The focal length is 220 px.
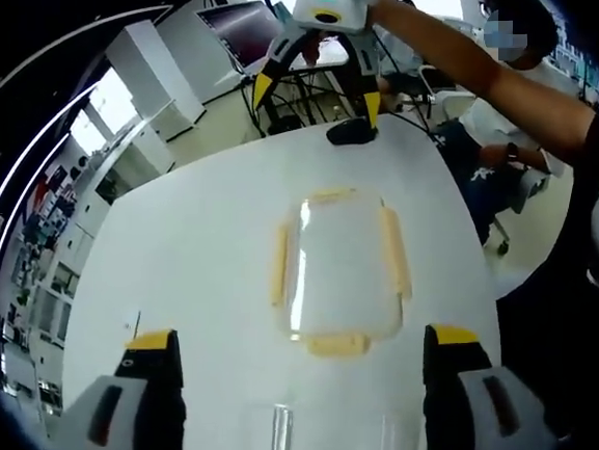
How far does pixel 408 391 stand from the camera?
0.505ft

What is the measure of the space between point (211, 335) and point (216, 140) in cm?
271.9

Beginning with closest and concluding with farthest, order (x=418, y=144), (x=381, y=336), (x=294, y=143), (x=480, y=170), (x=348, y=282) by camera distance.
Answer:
(x=381, y=336) < (x=348, y=282) < (x=418, y=144) < (x=294, y=143) < (x=480, y=170)

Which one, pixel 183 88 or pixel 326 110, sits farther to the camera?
pixel 183 88

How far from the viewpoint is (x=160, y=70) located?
8.069ft

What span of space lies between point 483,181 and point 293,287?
696 mm

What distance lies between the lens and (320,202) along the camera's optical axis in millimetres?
331

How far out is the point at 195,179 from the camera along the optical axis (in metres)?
0.517

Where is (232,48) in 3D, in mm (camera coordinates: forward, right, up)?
(391, -165, 436)

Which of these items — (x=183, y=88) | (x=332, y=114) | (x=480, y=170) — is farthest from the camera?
(x=183, y=88)

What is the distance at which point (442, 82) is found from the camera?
1.038 m

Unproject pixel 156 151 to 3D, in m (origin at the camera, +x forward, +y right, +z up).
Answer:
(2.276, -1.845, 0.963)

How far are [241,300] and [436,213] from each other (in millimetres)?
293

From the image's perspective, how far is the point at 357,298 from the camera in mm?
231

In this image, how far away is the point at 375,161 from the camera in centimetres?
34.9

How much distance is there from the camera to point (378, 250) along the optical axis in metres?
0.257

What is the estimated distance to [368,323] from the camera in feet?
0.693

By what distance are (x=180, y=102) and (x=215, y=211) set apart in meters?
3.906

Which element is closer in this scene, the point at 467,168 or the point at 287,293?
the point at 287,293

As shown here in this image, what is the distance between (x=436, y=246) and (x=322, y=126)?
364mm

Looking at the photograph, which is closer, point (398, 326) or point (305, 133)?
point (398, 326)

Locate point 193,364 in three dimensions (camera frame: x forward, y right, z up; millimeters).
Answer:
(238, -150, -196)

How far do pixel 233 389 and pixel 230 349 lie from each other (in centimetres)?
5.5
